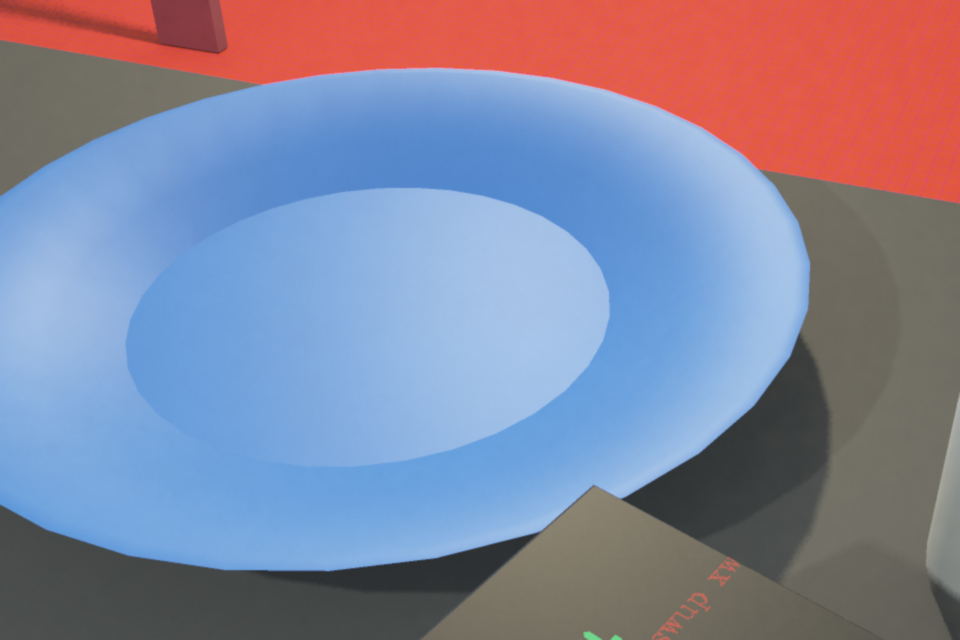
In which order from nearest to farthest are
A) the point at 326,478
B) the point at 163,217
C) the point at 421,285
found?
the point at 326,478
the point at 421,285
the point at 163,217

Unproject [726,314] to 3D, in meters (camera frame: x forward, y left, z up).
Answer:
(0.246, -0.049, 0.001)

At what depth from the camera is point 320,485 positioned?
0.722 ft

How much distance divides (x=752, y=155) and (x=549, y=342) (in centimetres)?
188.3

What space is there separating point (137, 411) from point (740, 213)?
0.14 m

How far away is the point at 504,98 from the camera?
32.8cm

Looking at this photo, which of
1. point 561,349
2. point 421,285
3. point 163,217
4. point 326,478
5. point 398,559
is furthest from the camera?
point 163,217

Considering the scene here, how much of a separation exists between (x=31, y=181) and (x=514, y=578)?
0.19 m

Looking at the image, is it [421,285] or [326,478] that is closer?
[326,478]

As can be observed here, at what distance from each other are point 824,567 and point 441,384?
0.270 feet

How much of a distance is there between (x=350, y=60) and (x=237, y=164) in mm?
2227

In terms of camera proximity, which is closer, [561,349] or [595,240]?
[561,349]

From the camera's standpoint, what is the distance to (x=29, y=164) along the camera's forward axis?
347 millimetres

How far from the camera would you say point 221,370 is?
25.7cm

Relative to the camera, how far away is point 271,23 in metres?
2.67

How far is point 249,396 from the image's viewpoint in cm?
24.9

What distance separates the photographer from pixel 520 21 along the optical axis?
260.3cm

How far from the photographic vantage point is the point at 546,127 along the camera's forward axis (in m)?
0.32

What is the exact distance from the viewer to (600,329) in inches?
10.29

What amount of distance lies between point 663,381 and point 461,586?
55mm

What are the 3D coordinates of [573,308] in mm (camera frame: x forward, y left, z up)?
(268, -20, 2)

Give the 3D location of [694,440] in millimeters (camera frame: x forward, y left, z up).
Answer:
(208, -36, -20)

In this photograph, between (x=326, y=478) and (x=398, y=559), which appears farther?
(x=326, y=478)
